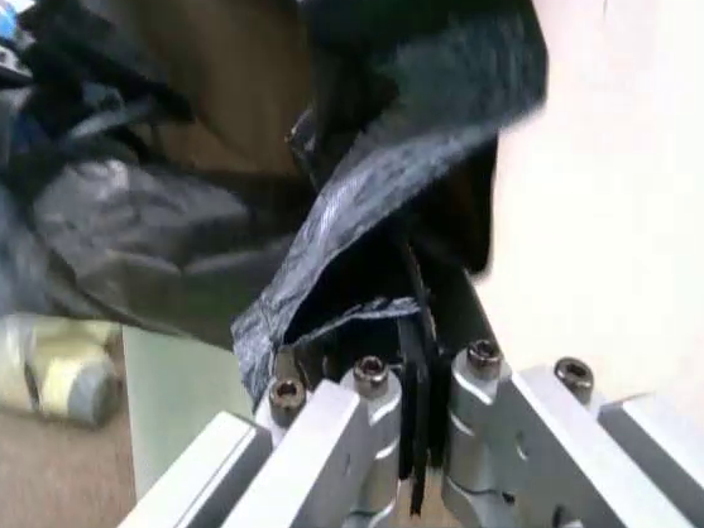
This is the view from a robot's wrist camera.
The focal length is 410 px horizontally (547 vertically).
depth of the point at (43,390)
[a] 82 cm
[b] 51 cm
Answer:
b
Tell me the distance between the camera and the point at (637,312).
[a] 43 cm
[b] 94 cm
Answer:
a
Figure out whether the point at (1,68) or the point at (662,321) is nearer the camera.
[a] the point at (662,321)
[b] the point at (1,68)
Answer:
b
From where this photo was taken, how far away is the point at (635,321)?
[a] 21 cm
[b] 61 cm
[c] 43 cm
[d] 30 cm
Answer:
c
Range to the point at (599,350)?
[a] 45 cm
[b] 4 cm
[c] 9 cm
[d] 21 cm
Answer:
a
Estimate the camera's range to the point at (640,359).
[a] 43 cm
[b] 20 cm
Answer:
a
